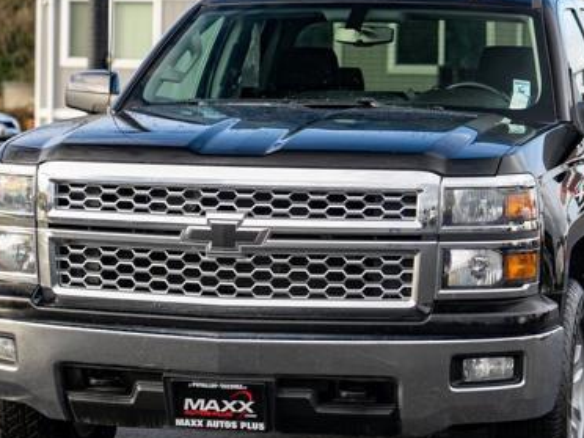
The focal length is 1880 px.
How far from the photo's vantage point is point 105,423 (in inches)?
247

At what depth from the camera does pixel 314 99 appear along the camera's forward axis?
740 centimetres

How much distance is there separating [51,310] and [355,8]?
2300mm

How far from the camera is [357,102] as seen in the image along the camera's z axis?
7.22m

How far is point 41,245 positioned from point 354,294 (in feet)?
3.57

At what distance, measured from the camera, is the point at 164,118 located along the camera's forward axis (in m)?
6.85

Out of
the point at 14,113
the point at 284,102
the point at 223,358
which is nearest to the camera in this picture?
the point at 223,358

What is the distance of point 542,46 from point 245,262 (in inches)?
81.6

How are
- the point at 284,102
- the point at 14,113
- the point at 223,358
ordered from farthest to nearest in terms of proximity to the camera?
the point at 14,113 > the point at 284,102 > the point at 223,358

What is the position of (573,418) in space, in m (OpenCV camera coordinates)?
(1.02, 0.72, 6.78)

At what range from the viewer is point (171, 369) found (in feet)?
19.8

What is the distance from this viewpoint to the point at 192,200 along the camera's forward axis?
6.09m

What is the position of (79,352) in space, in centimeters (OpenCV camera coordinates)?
(-69, 43, 613)

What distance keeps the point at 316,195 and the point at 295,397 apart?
649 millimetres

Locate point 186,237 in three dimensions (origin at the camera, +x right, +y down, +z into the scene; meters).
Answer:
(-0.34, 0.06, 6.08)

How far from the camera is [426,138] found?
6184 mm

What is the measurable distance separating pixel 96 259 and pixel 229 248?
1.64 ft

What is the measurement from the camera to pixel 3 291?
6.37m

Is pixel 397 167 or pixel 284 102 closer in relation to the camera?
pixel 397 167

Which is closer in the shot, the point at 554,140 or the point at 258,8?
the point at 554,140

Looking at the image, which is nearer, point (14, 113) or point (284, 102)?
point (284, 102)

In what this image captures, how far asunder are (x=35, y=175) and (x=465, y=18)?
230 centimetres

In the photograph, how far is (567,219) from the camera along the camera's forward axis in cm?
656
